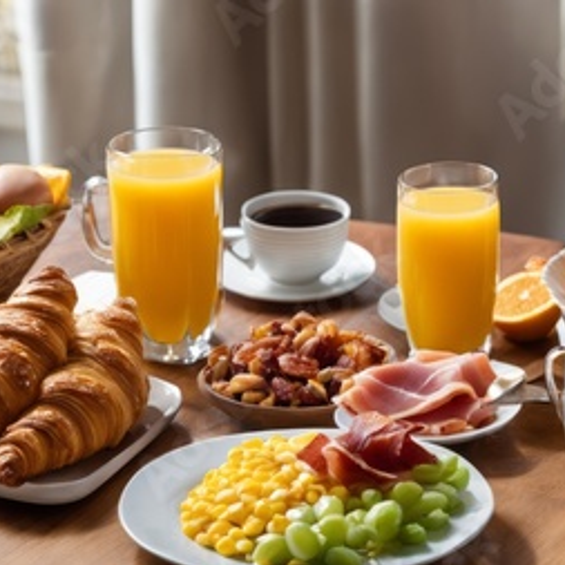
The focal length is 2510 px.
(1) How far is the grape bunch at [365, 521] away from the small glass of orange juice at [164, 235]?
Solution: Between the grape bunch at [365, 521] and the small glass of orange juice at [164, 235], the distance is 1.3 feet.
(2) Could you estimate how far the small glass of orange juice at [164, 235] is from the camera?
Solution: The distance between the lens and the small glass of orange juice at [164, 235] is 6.3 feet.
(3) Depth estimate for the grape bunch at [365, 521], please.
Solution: The distance between the lens and the grape bunch at [365, 521] is 5.2 feet.
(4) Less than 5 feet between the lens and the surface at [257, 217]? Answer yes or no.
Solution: no
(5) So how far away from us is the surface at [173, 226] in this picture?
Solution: The depth of the surface at [173, 226] is 6.3 feet.
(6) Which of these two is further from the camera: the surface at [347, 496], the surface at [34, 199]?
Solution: Comparing the surface at [34, 199] and the surface at [347, 496], the more distant object is the surface at [34, 199].
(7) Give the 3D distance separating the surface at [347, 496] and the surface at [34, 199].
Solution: The surface at [34, 199] lies at a distance from the surface at [347, 496] of about 1.7 feet.
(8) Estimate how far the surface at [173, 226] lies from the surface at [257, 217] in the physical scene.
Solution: The Euclidean distance from the surface at [257, 217] to the surface at [173, 226] measures 0.5 feet.
